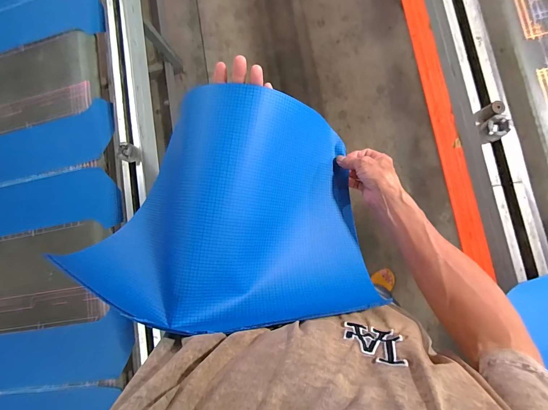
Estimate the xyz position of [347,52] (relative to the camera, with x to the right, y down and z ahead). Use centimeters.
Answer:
(33.1, -68.7, 129.9)

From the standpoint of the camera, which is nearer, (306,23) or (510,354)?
(510,354)

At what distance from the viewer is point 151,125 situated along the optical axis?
665mm

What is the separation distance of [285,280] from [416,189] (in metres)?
1.01

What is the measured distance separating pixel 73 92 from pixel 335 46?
42.61 inches

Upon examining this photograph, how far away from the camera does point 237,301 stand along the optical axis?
396mm

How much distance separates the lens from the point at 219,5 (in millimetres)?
1398

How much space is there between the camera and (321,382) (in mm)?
226

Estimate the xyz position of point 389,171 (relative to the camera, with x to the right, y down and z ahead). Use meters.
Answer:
(0.171, -0.049, 0.426)

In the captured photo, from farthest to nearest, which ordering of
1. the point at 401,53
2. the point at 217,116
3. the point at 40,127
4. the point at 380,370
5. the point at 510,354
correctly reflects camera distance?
the point at 401,53 → the point at 40,127 → the point at 217,116 → the point at 510,354 → the point at 380,370

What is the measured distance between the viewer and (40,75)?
737 millimetres

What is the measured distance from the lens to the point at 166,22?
4.508 feet

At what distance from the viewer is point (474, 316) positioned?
323 mm

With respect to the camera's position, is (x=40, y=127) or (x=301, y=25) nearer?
(x=40, y=127)

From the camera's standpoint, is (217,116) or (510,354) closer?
(510,354)

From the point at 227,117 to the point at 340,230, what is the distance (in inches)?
9.81

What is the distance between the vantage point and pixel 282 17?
4.509ft

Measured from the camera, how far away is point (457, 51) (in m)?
0.53

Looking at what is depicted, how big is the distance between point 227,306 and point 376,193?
0.875ft

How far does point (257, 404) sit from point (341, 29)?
1490mm

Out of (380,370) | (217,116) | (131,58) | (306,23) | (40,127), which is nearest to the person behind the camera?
(380,370)

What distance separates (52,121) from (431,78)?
979mm

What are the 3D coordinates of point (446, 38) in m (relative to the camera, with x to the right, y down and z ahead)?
(0.329, -0.318, 0.550)
